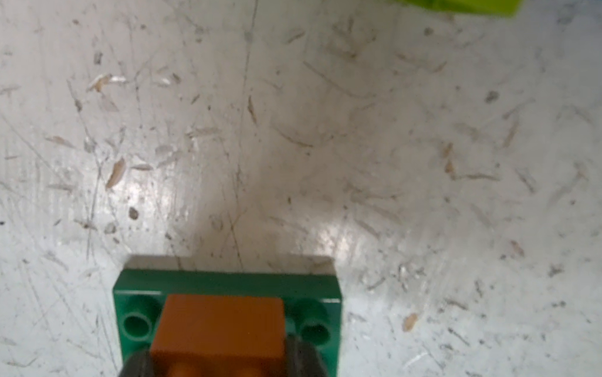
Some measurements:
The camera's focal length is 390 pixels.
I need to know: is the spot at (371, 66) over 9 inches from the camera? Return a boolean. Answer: false
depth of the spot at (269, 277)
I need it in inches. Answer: It's 4.5 inches away.
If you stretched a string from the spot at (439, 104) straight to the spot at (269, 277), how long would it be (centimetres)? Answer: It's about 6.0 centimetres.
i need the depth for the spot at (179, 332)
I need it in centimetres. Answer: It's 8.3 centimetres away.
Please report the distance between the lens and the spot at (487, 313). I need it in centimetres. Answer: The depth is 13.0 centimetres.
